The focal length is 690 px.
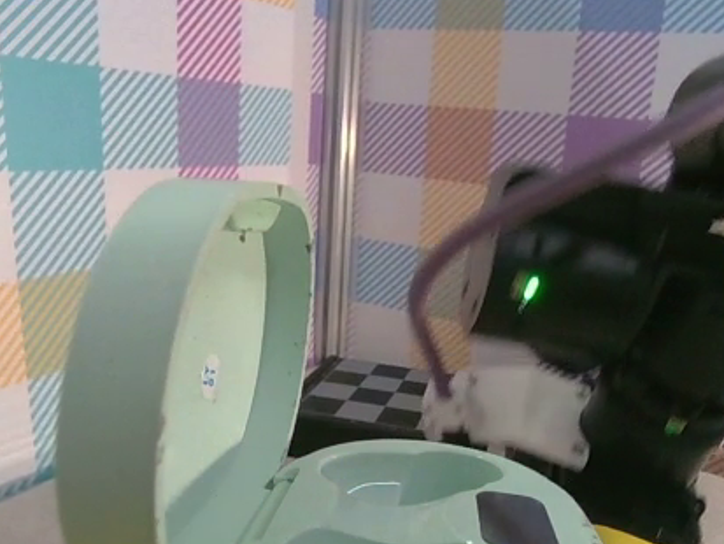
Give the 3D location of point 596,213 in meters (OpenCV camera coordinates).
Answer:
(0.082, -0.021, 0.237)

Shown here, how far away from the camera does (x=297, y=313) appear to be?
0.092 metres

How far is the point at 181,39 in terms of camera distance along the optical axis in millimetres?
699

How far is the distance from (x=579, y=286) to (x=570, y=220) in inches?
0.93

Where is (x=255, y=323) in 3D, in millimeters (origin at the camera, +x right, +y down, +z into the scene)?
(-14, 7, 90)

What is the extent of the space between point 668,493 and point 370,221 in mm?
679

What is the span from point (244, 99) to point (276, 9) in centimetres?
11.2

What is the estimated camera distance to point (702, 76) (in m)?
0.263

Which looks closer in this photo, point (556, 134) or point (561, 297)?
point (561, 297)

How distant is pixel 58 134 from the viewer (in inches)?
23.79

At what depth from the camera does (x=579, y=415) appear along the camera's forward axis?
1.020 feet

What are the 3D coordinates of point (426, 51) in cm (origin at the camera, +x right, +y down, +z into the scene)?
(8.0, -26.6, 84.9)

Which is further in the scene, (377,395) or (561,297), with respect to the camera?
(377,395)

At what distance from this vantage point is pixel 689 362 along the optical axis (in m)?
0.248

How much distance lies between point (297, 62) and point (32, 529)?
1.897 feet

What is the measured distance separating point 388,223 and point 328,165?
0.108m

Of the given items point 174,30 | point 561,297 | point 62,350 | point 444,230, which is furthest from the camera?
point 444,230

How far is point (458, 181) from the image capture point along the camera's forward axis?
0.851 m

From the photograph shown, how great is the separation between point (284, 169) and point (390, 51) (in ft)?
0.649

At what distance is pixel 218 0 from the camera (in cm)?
73.1

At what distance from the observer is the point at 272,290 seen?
0.090 metres

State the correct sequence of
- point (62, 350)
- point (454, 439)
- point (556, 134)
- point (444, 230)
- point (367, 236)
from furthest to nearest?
point (367, 236)
point (444, 230)
point (556, 134)
point (62, 350)
point (454, 439)
